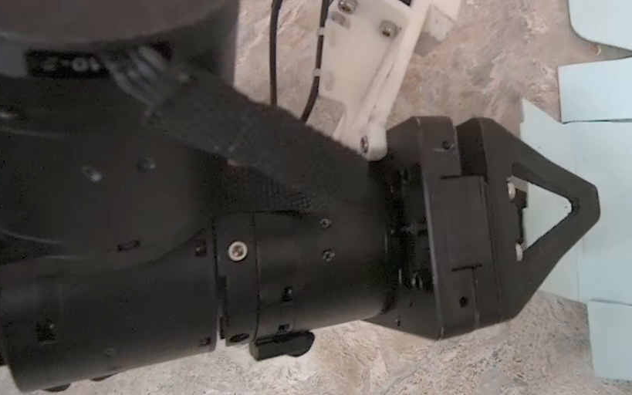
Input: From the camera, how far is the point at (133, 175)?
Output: About 0.119m.
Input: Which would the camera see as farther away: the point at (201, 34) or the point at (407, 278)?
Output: The point at (407, 278).
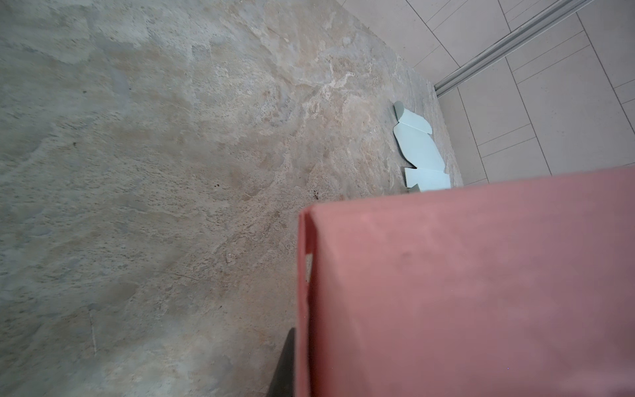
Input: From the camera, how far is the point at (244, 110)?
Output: About 0.234m.
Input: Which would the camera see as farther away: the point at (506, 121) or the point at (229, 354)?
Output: The point at (506, 121).
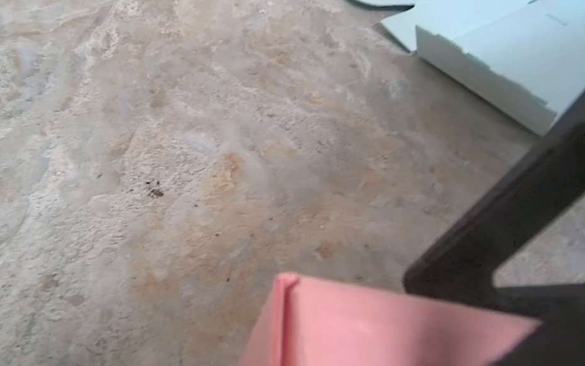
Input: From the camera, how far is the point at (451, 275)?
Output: About 0.091m.
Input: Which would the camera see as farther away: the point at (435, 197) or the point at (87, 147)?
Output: The point at (435, 197).
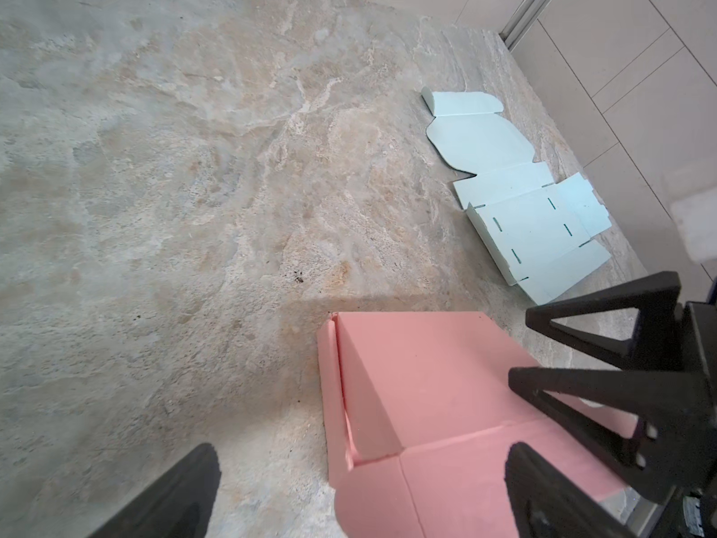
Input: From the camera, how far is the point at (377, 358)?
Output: About 0.179m.
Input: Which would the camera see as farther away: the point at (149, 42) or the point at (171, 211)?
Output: The point at (149, 42).
